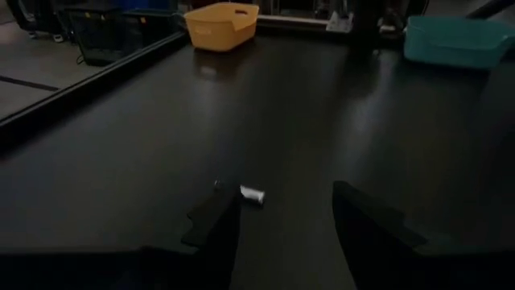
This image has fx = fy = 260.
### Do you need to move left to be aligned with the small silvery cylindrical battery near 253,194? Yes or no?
yes

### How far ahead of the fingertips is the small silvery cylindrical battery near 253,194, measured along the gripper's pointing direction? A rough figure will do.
4 in

